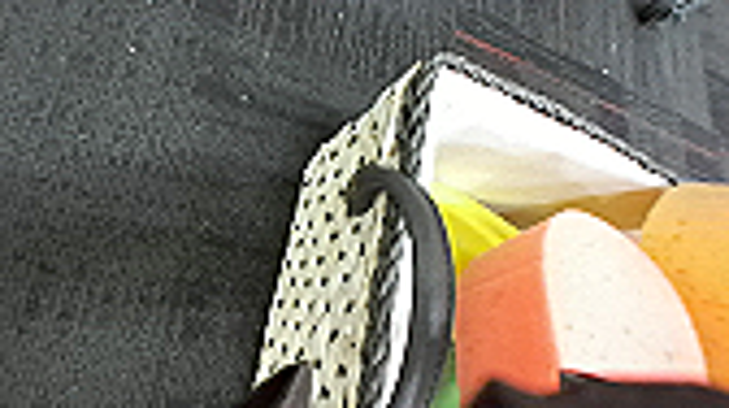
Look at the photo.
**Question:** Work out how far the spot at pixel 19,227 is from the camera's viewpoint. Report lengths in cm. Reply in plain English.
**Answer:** Roughly 25.0 cm from the viewpoint.

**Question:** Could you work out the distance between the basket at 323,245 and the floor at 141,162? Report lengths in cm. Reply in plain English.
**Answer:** Straight line: 15.7 cm.

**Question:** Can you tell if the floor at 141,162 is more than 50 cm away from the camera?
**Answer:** No

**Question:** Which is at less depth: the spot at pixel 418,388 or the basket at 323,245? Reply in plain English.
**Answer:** The spot at pixel 418,388 sits closer.

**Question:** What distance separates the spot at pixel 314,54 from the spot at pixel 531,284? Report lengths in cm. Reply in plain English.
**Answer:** Looks like 30.0 cm.

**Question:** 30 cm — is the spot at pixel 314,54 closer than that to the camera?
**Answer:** No

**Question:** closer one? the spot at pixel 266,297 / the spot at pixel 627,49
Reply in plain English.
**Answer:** The spot at pixel 266,297, it seems.

